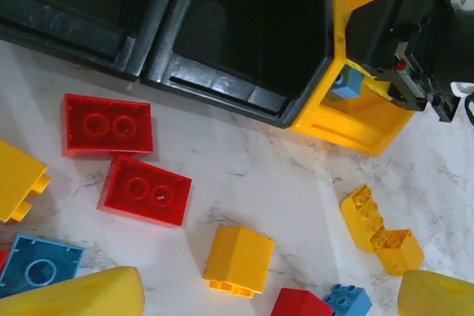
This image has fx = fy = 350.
Q1. Switching this landscape shot to portrait by rotating it 90 degrees to the right, is the yellow brick @ <240, 260> below or above the blue brick @ <347, 308>?
A1. above

Q2. If the yellow brick @ <240, 260> were moved halfway toward the blue brick @ <347, 308>, would it then be right of the blue brick @ <347, 308> in the camera's view?
A2. no

